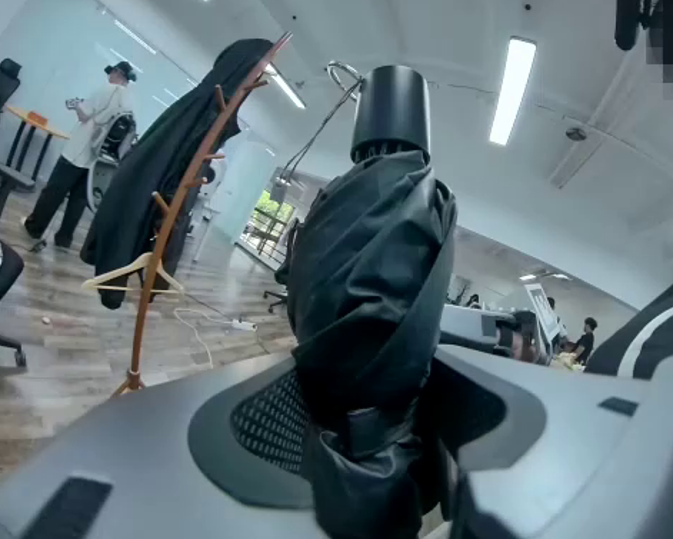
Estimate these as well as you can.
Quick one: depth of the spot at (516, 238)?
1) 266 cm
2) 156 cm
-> 1
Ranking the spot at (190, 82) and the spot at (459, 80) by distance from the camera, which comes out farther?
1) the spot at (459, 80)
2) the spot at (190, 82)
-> 2
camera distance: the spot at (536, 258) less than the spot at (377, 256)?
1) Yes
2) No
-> 2
